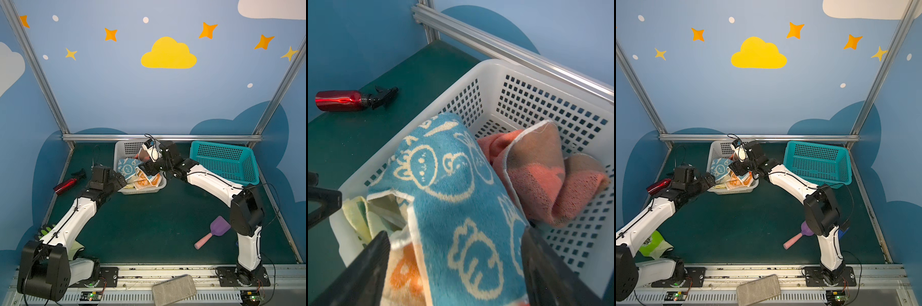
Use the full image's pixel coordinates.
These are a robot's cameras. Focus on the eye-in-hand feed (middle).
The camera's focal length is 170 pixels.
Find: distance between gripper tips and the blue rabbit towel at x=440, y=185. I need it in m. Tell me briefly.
Close to 0.061 m.

